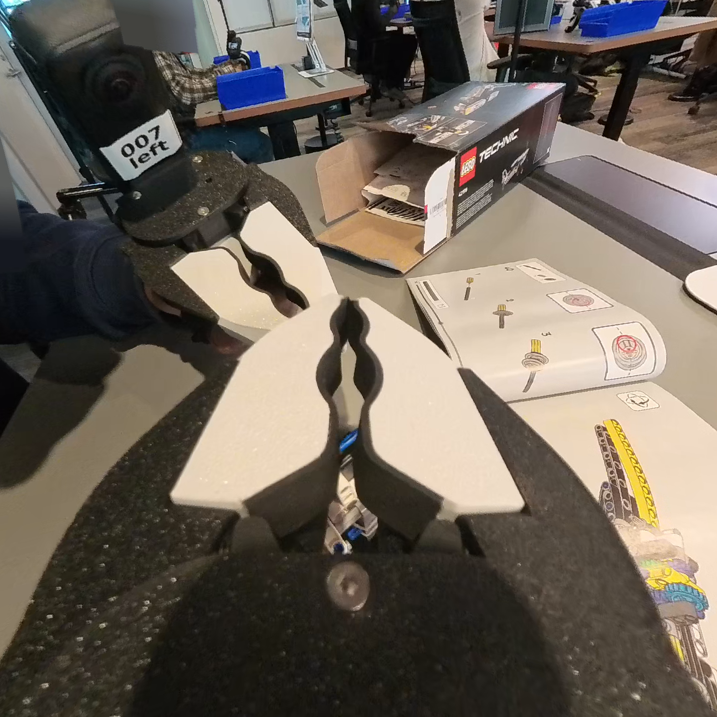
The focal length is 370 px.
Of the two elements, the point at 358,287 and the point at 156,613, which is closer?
the point at 156,613

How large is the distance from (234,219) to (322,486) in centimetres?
17.0

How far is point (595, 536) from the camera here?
64mm

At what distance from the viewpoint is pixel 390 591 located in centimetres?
5.2

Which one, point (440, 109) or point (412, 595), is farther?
point (440, 109)

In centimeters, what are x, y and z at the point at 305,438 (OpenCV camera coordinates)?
(-1.1, 1.6, 7.7)

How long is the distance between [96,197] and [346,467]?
0.541 metres

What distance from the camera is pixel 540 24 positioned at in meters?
1.486

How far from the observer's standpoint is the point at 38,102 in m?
2.754

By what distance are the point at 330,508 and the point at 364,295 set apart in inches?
8.36

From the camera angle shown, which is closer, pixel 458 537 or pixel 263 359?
pixel 458 537

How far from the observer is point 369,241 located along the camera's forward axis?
16.26 inches

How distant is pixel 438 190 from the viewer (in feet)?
1.108

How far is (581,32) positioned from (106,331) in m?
2.668

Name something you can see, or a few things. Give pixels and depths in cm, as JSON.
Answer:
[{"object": "opened set box", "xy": [455, 177], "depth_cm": 34.9}]

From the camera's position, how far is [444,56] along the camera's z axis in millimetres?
1796

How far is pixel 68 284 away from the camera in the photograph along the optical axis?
11.37 inches

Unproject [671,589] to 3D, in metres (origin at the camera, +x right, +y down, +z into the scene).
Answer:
(0.136, 0.099, 0.173)
